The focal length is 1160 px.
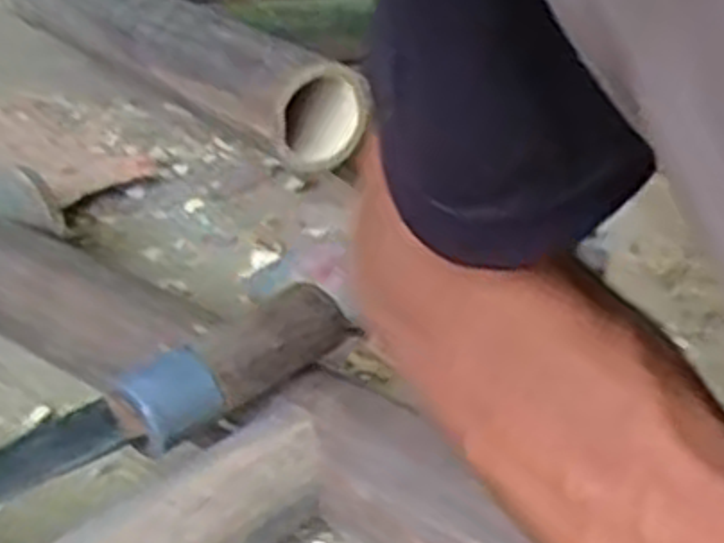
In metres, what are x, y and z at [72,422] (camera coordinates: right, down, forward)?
(-0.120, 0.063, 0.490)

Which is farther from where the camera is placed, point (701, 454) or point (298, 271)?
point (298, 271)

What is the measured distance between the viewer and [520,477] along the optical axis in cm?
27.8

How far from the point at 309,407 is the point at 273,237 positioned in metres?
0.294

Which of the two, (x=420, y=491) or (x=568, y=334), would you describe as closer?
(x=568, y=334)

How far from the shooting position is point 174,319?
588 mm

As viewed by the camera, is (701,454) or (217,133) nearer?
(701,454)

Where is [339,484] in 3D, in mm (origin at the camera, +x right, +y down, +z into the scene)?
(-9, 91, 492)

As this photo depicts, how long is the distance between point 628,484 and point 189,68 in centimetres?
57.6

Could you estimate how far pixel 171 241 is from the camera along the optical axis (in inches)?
31.97

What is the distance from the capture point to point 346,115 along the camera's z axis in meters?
0.758

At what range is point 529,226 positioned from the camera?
268mm

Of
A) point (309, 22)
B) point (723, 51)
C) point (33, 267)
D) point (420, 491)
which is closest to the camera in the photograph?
point (723, 51)

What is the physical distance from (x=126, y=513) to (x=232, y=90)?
35.0 cm

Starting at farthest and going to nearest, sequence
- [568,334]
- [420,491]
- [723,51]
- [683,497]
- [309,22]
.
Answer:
[309,22] > [420,491] > [568,334] > [683,497] > [723,51]

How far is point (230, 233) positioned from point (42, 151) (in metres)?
0.179

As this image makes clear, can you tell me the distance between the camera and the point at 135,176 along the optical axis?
2.887ft

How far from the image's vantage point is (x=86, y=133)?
37.18 inches

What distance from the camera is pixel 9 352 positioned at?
2.361 ft

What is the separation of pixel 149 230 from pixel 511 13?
0.619m

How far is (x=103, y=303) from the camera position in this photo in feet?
2.011

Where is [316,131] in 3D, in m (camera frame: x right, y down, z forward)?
(-0.029, -0.090, 0.753)

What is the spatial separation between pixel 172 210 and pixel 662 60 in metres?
0.711
